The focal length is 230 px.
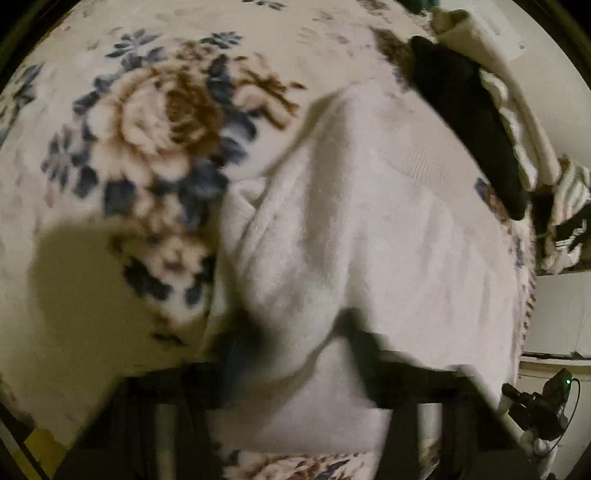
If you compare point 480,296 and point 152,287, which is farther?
point 480,296

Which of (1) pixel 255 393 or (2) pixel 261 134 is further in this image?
(2) pixel 261 134

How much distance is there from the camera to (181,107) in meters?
0.121

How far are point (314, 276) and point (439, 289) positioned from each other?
146 mm

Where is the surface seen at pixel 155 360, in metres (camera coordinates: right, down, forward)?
(-0.077, 0.064, 0.098)

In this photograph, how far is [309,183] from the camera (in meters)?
0.131

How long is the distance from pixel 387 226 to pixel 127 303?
0.177 meters

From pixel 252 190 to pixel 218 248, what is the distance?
3.6 cm

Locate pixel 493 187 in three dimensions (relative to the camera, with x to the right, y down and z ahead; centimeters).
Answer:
(32.8, -9.4, 27.5)

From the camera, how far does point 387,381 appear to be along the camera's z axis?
0.216ft

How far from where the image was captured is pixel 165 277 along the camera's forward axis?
0.353 feet

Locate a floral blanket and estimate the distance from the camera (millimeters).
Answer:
(143,120), 109 millimeters

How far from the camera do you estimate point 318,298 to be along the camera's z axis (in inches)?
4.39

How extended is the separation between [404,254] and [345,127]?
0.106m

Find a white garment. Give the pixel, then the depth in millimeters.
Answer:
(370, 230), 154 millimeters

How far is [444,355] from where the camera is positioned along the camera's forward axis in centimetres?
18.2

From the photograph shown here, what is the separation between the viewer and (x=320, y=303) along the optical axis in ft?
0.365

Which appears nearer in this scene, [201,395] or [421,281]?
[201,395]

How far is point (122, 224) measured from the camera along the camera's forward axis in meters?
0.101
